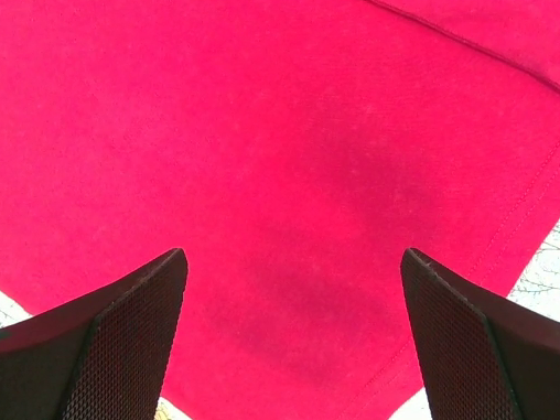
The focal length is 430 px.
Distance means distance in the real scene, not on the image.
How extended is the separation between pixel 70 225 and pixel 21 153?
5.0 centimetres

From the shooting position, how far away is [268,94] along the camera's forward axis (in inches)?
8.54

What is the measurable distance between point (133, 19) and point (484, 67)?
176 millimetres

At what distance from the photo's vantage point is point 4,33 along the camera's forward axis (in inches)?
9.52

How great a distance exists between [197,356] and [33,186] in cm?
13.7

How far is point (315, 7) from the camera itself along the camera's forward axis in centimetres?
20.4

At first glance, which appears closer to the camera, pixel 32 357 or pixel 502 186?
pixel 32 357

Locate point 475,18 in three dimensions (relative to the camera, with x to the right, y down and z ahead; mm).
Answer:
(88, -87, 189)

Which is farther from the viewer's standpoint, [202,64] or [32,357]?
[202,64]

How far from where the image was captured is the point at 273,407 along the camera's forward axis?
0.809 ft

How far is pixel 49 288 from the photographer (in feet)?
0.87

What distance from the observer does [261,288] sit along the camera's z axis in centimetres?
23.6

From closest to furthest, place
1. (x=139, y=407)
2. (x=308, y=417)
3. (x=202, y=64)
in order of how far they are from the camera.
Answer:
1. (x=139, y=407)
2. (x=202, y=64)
3. (x=308, y=417)

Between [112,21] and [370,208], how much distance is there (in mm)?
166

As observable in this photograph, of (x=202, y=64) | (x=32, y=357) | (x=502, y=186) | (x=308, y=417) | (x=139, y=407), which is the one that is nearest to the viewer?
(x=32, y=357)

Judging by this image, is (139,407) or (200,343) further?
(200,343)

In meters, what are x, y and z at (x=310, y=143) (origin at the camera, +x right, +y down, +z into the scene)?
(0.015, -0.033, 0.217)

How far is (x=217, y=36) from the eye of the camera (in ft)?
0.71

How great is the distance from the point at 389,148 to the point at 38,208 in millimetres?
203

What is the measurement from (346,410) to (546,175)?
159 mm

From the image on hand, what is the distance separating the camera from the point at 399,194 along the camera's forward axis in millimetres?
212

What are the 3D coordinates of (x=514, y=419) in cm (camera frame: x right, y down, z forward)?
(3.9, 3.5, 7.1)

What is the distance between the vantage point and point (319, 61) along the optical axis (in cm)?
20.9
